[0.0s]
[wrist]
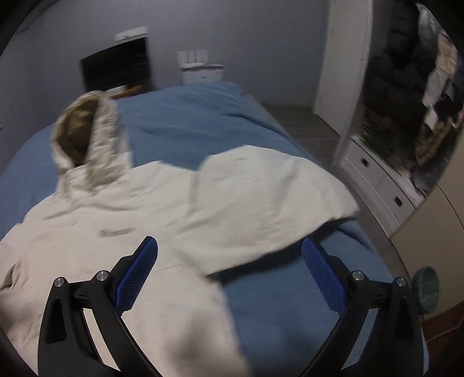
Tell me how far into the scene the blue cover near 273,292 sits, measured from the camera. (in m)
0.215 m
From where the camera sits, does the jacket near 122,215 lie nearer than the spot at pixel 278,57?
Yes
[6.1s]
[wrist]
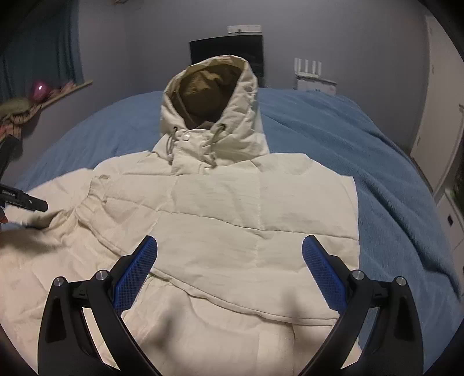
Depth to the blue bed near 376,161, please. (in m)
0.298 m
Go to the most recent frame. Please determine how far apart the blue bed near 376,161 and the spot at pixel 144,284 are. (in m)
0.479 m
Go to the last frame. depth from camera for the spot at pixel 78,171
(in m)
0.360 m
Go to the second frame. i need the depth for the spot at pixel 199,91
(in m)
0.400 m
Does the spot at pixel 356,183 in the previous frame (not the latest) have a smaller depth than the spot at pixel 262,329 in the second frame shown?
No
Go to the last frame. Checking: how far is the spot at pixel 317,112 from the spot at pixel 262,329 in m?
0.595 m
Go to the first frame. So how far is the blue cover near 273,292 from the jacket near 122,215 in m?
0.296 m
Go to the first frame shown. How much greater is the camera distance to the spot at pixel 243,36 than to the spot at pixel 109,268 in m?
1.058 m
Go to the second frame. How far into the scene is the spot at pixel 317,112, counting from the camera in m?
0.504 m
